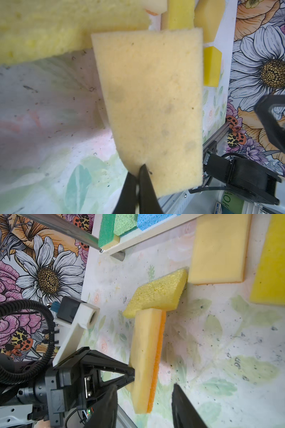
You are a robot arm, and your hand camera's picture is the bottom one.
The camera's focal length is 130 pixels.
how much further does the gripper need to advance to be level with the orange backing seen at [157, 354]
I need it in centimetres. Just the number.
8.4

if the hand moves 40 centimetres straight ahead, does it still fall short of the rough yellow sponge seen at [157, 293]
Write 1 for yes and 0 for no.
0

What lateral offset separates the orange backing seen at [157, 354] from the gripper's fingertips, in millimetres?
21 right

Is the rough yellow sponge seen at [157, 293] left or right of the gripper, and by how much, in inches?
1.0 right

